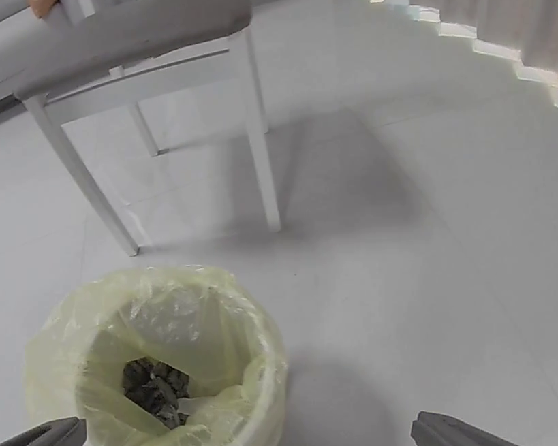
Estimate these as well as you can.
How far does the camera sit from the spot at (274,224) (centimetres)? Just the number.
73.5
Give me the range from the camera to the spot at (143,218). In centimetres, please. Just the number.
83.9
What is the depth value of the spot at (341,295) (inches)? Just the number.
25.0
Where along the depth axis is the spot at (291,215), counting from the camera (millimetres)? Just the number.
778
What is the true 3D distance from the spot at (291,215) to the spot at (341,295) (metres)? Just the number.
0.222
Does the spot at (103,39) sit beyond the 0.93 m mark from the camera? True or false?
false
